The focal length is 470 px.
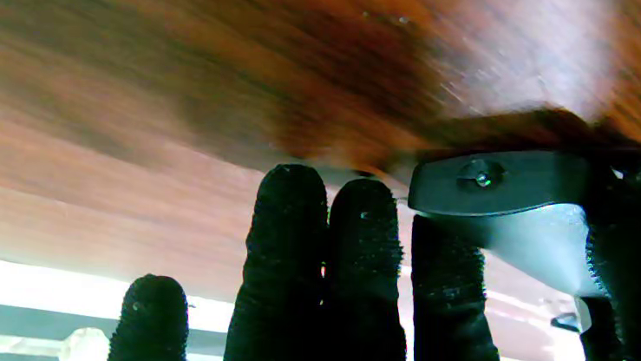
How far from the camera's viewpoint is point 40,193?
0.185 meters

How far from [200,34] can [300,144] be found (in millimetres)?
36

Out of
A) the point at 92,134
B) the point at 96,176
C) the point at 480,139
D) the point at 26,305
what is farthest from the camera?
the point at 26,305

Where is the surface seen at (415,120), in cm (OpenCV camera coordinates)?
(1.8, -1.1, 9.0)

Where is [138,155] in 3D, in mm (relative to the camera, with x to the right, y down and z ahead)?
(-49, -6, 132)

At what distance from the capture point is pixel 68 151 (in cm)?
13.6

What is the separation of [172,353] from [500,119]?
102mm

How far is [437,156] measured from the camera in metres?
0.097

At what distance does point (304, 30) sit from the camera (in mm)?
72

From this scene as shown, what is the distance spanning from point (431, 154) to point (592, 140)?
0.030m

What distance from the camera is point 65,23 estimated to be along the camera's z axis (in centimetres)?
8.0

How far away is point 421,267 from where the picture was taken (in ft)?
0.370

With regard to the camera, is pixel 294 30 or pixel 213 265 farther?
pixel 213 265

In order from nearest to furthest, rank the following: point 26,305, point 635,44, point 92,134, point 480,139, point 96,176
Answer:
point 635,44 < point 480,139 < point 92,134 < point 96,176 < point 26,305

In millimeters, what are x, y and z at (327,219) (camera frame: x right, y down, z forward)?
(2, 9, 112)

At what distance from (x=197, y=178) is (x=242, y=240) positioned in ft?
0.246

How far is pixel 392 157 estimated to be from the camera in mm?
103

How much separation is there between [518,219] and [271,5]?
2.21 inches

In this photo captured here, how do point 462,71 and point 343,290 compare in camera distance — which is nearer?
point 462,71

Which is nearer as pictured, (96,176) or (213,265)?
(96,176)

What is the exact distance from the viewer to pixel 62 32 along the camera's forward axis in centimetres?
8.3

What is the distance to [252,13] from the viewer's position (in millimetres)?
70

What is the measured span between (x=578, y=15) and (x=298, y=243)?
6.5 centimetres
